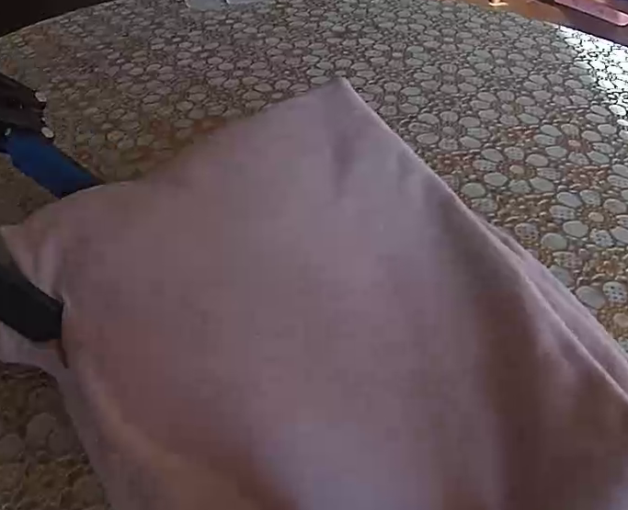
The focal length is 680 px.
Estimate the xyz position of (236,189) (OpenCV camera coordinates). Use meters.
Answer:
(-0.029, -0.025, 0.258)

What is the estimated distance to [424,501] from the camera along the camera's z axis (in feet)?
0.499

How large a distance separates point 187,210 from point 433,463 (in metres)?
0.137

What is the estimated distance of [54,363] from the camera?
0.746ft

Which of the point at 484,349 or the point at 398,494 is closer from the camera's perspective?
the point at 398,494

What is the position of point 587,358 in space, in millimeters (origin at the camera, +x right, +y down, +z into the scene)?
(72, 26, 168)

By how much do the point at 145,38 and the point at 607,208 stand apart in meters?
0.366

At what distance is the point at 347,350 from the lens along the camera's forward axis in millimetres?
189

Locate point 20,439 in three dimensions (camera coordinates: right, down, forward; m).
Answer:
(-0.108, 0.061, 0.225)

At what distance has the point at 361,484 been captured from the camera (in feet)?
0.515

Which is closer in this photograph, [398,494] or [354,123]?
[398,494]

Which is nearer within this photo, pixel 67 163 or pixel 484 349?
pixel 484 349

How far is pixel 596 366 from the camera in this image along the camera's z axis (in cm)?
16.6

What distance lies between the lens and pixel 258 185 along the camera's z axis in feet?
0.853

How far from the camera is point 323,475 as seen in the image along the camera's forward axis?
0.160 meters

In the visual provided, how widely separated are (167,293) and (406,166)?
10.3 centimetres

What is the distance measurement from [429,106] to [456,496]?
26.5 cm

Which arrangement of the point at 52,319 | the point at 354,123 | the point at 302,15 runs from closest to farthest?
the point at 52,319
the point at 354,123
the point at 302,15

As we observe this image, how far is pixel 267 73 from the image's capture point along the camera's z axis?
16.62 inches

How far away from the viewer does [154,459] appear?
169 mm

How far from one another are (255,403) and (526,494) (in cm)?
7.4

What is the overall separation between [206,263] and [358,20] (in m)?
0.317

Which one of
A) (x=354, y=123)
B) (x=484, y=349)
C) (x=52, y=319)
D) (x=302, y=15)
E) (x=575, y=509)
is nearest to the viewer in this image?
(x=575, y=509)
